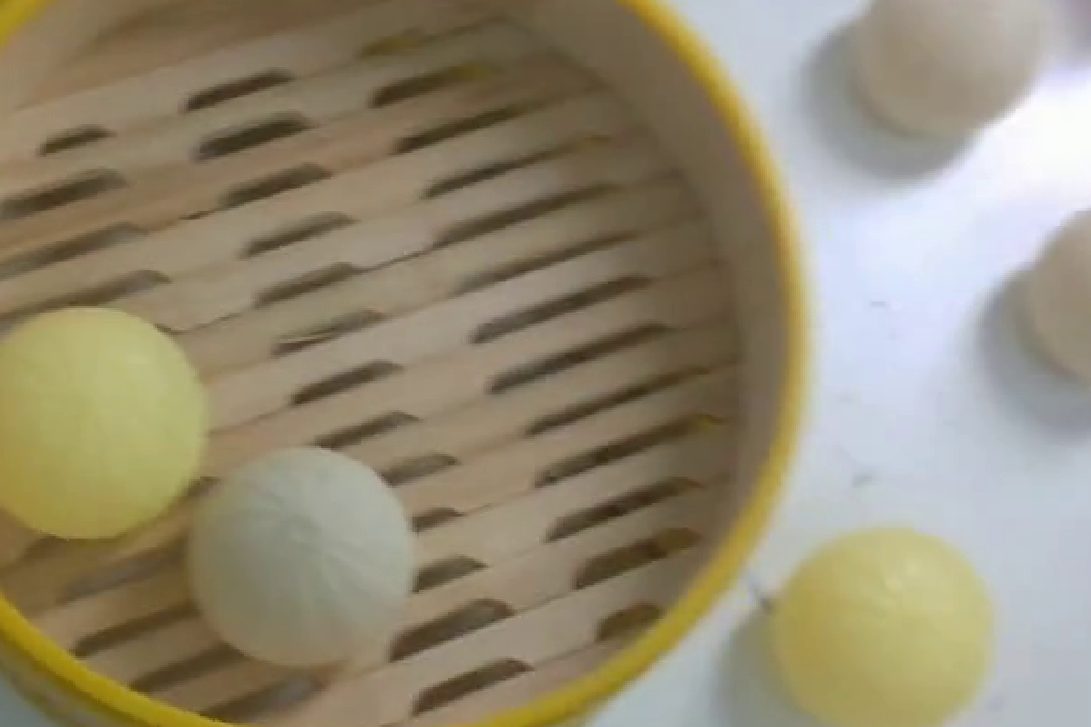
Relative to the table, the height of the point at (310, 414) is 3.0 centimetres.
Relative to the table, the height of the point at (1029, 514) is 0.0 centimetres.
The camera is 41.1 centimetres above the table.
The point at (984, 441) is 0.0 centimetres above the table.
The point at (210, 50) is 3.1 centimetres above the table.
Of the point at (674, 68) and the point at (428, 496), the point at (674, 68) is higher.
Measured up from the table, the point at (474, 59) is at 3.1 centimetres.
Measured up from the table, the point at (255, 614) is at 5.7 centimetres.
